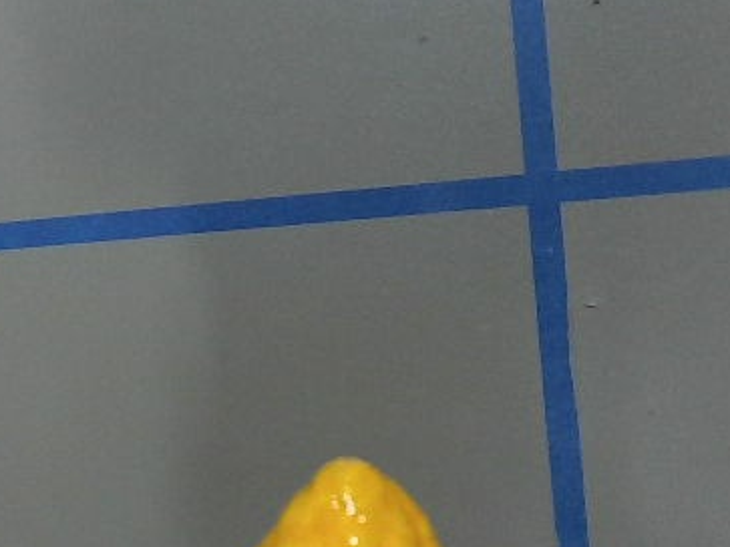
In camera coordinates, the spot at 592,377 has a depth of 0.306 metres.
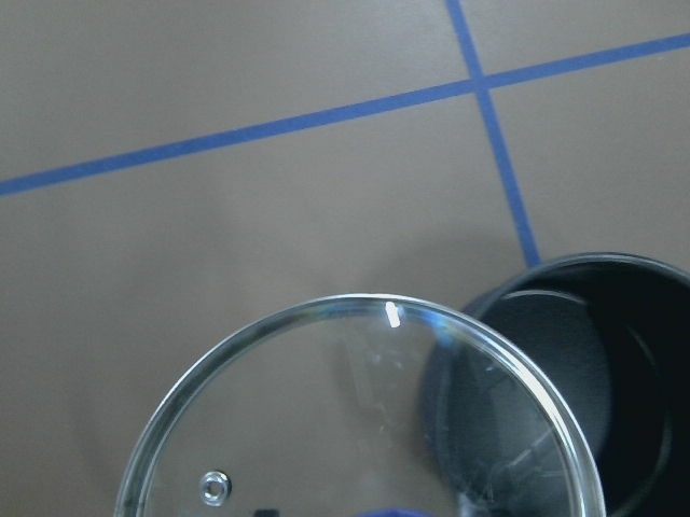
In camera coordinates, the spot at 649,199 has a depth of 0.340 metres.
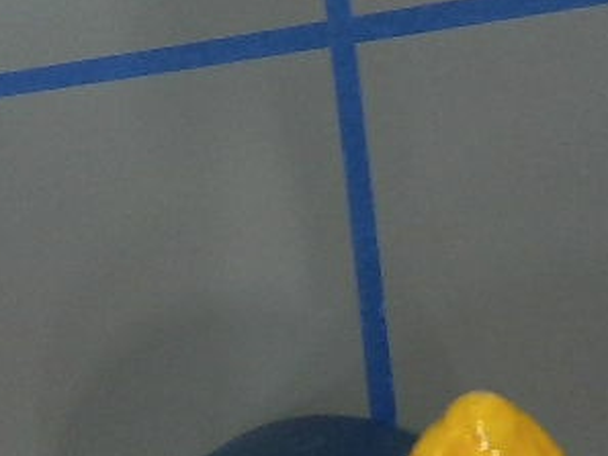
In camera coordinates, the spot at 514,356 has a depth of 0.330 metres.
